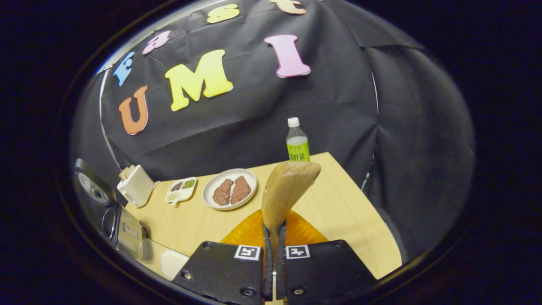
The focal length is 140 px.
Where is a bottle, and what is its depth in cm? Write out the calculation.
Location: (296, 138)
Edges: (286, 140), (307, 138)
Size in the image = sqrt((307 - 286)^2 + (140 - 138)^2) = 21 px
Real size: about 5.7 cm
Depth = focal length * real size / size in the image = 140 * 5.7 / 21 = 38.0 cm
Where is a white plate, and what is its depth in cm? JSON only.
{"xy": [232, 174], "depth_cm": 50.4}
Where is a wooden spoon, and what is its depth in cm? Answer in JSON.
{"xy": [292, 177], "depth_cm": 8.2}
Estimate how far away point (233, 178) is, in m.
0.48
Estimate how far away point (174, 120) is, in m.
0.54
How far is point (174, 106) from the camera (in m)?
0.51
